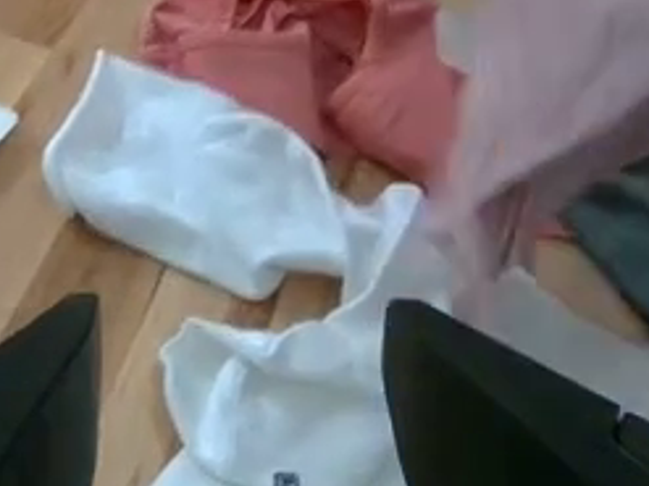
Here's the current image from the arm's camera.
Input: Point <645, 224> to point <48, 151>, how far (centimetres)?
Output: 26.1 centimetres
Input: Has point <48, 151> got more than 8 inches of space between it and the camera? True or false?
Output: True
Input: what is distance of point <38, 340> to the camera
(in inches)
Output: Roughly 3.4 inches from the viewpoint.
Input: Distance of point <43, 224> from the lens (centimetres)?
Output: 32.4 centimetres.
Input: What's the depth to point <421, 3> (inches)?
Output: Maybe 16.0 inches.
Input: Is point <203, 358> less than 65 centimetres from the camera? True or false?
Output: True
